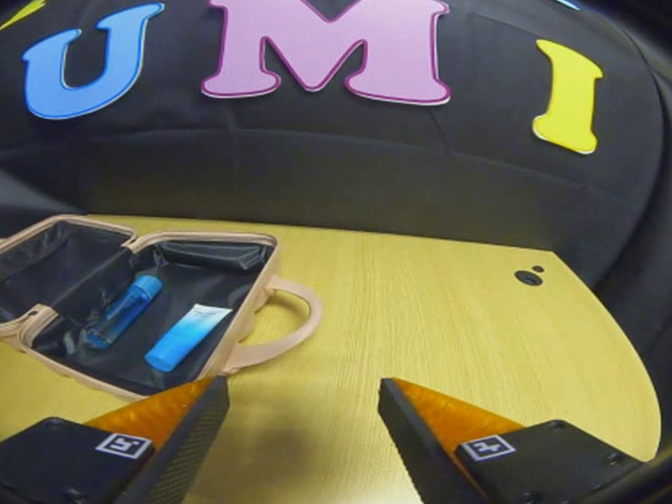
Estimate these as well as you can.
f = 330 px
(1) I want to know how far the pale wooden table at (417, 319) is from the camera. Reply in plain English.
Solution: Roughly 15.2 inches.
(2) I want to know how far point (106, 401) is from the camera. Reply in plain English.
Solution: Roughly 8.5 inches.
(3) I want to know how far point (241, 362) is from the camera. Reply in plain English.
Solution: Roughly 10.1 inches.
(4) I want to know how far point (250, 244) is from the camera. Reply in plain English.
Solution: Roughly 16.4 inches.
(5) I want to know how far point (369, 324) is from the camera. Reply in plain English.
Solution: Roughly 14.6 inches.
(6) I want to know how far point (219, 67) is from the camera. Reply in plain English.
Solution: Roughly 14.6 inches.
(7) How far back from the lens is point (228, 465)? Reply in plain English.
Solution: Estimated at 7.5 inches.
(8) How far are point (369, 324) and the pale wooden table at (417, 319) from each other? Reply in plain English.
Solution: About 2.6 inches apart.
